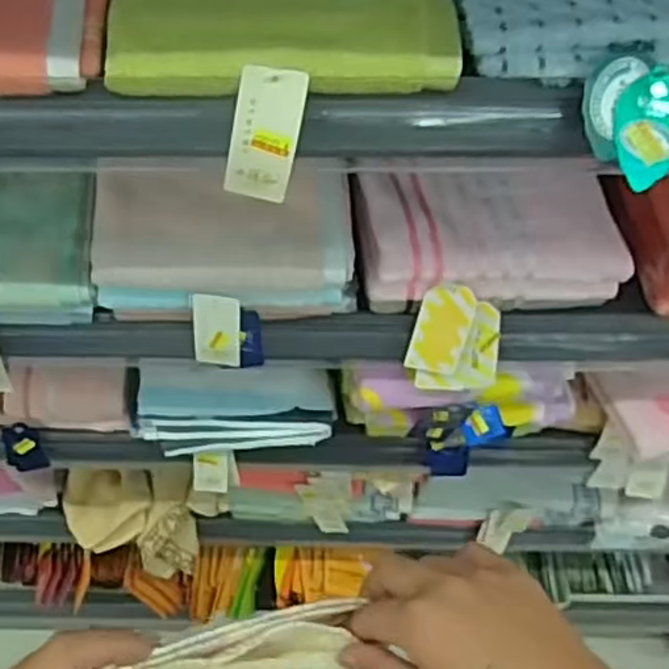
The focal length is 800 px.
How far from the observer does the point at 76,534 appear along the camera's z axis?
107.0cm

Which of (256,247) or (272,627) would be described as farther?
(256,247)

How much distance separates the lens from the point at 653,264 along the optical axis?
66.9cm

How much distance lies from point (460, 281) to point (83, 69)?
1.040 ft

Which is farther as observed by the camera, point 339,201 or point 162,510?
point 162,510

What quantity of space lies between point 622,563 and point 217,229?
1.091m

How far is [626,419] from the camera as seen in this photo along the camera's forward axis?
0.784m

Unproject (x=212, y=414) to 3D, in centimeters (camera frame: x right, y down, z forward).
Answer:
(-12.3, 8.0, 79.6)

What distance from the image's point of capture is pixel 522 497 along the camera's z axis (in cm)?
111.8

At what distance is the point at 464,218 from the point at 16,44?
13.42 inches

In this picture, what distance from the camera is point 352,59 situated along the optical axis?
40.8 cm

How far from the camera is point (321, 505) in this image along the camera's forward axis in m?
1.053

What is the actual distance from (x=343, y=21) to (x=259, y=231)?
7.70 inches

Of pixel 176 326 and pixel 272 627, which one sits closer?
pixel 272 627

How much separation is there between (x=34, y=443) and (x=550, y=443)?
0.550 m

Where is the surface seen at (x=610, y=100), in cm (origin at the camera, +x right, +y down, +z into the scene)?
(14.0, -12.1, 42.6)

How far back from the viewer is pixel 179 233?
1.874 ft

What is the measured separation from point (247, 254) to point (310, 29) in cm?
20.5

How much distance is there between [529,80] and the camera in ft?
1.433

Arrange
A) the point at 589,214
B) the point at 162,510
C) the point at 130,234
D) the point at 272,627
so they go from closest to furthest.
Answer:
the point at 272,627
the point at 130,234
the point at 589,214
the point at 162,510

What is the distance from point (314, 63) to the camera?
0.405 meters

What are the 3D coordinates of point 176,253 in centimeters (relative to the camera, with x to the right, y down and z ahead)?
(-11.6, -6.0, 57.6)

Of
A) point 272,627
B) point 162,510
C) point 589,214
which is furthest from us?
point 162,510
